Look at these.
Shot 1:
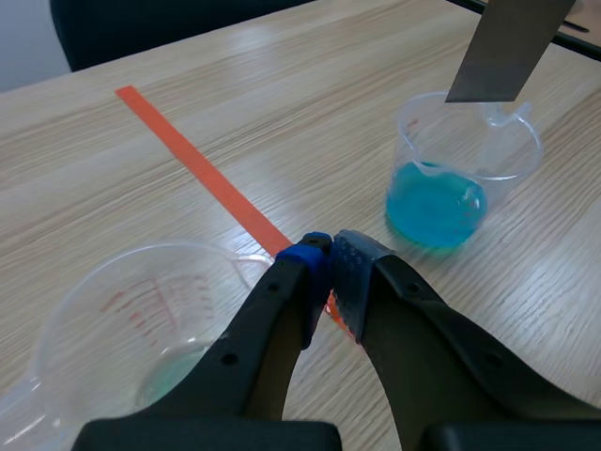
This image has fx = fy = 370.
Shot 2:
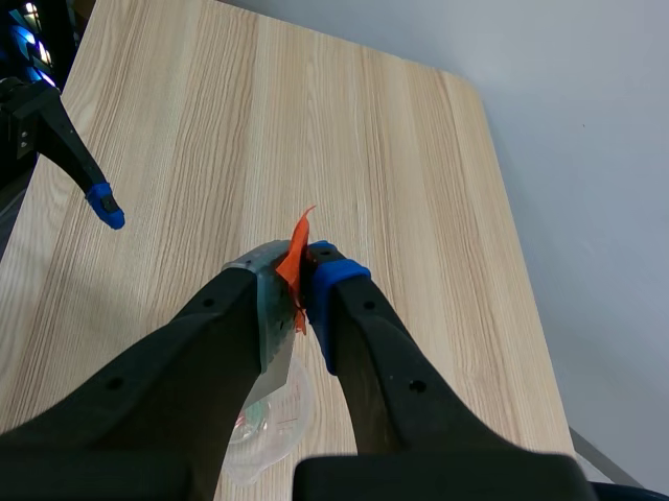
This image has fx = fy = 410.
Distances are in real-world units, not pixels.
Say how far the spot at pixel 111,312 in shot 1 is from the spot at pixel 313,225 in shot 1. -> They're about 16.2 centimetres apart.
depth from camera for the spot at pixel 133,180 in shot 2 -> The depth is 42.7 centimetres.
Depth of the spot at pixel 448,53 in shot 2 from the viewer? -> Depth: 71.0 centimetres.
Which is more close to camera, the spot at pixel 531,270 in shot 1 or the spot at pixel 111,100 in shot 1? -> The spot at pixel 531,270 in shot 1 is nearer the lens.
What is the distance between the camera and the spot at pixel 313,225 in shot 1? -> About 29.7 centimetres from the camera.
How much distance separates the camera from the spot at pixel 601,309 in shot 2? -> The camera is 90.1 centimetres from the spot at pixel 601,309 in shot 2.
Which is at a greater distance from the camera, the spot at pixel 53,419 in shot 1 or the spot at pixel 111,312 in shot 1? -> The spot at pixel 111,312 in shot 1 is the farther one.
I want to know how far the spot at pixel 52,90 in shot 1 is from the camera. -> Its depth is about 39.3 centimetres.
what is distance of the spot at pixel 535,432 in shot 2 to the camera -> Looks like 46.7 centimetres.
